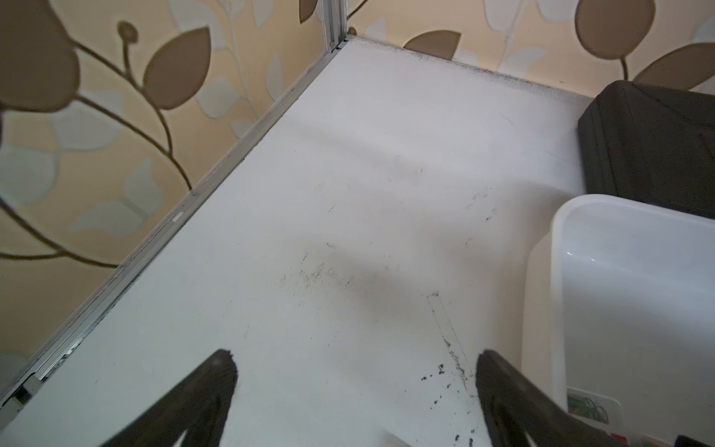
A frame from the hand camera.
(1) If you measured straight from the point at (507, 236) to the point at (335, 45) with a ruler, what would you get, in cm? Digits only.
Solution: 47.5
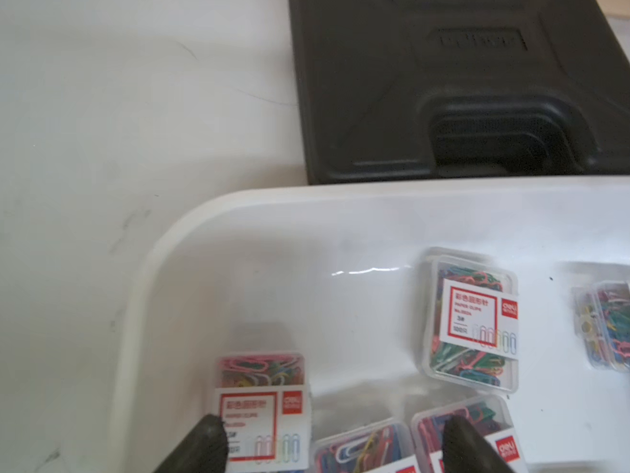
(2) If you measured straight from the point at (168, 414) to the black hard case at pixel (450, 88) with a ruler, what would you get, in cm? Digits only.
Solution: 21.8
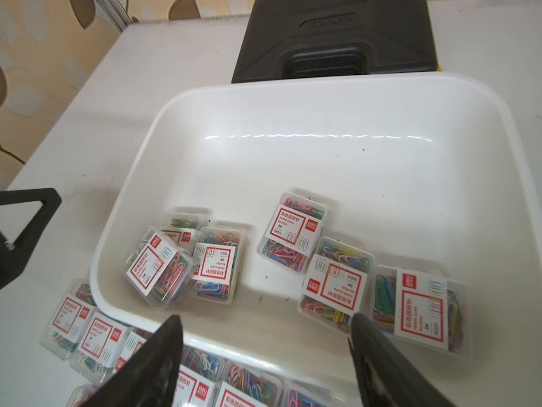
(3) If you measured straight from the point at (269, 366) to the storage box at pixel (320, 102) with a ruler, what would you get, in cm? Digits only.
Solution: 23.8
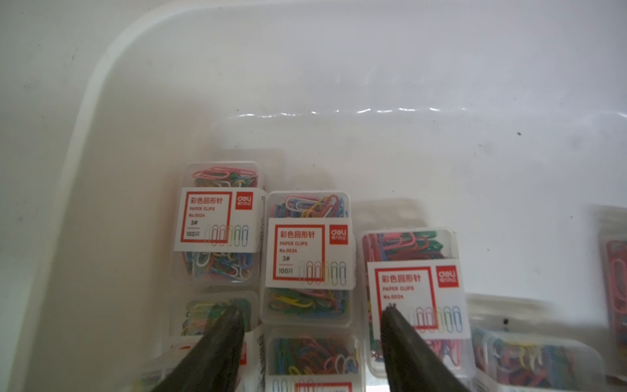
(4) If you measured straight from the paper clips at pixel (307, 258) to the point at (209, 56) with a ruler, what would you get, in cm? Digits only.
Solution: 11.9
